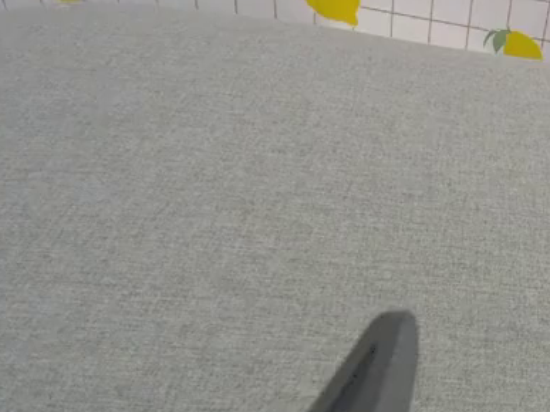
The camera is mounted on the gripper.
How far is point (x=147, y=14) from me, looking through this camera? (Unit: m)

0.467

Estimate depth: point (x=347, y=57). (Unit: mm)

409

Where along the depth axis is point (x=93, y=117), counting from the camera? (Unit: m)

0.351

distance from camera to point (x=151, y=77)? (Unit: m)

0.382

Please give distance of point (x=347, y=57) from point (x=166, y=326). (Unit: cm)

22.1

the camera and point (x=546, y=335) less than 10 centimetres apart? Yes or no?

no

